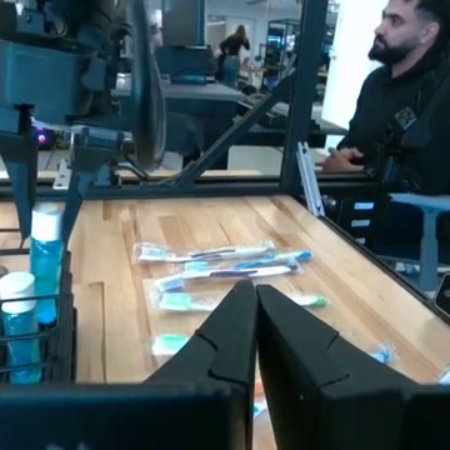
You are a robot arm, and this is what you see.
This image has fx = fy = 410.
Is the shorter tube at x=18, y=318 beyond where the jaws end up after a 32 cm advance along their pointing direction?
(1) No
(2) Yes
(1)
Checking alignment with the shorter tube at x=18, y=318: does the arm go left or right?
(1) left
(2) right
(1)
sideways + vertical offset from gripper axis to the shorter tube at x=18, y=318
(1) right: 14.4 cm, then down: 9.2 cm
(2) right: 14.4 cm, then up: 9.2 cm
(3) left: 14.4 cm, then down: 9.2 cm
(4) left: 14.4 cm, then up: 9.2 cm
(3)
